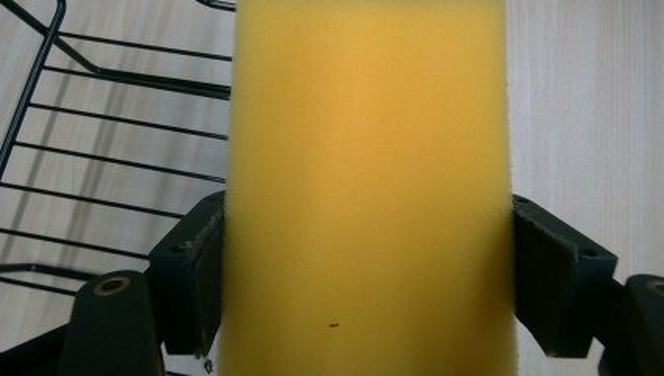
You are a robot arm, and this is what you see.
What's the distance to the spot at column 274, row 91 from the camera position? Roughly is fine.
Answer: Approximately 74 mm.
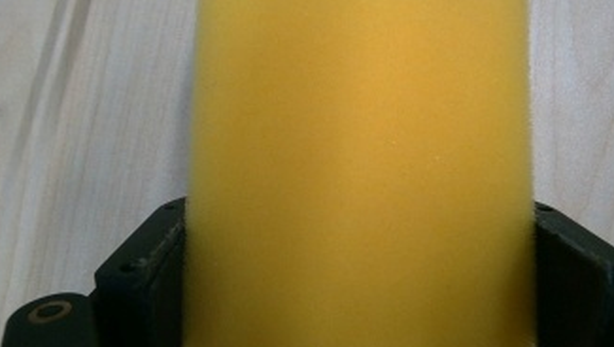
What's the distance to the spot at column 289, row 125 from the camera position? Roughly is fine.
Answer: Approximately 72 mm.
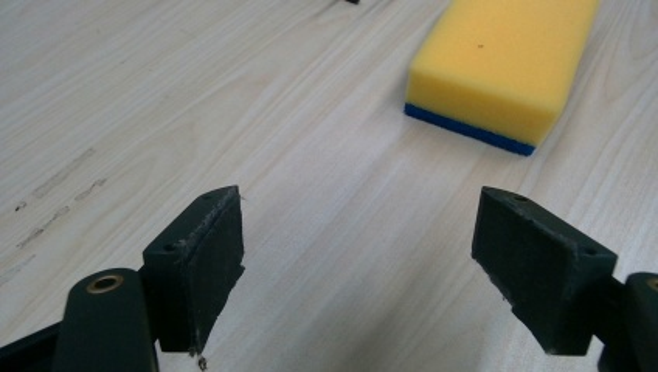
What's the distance to the spot at column 592, row 50 from the camera position? Roughly is fine.
Answer: Approximately 201 mm.
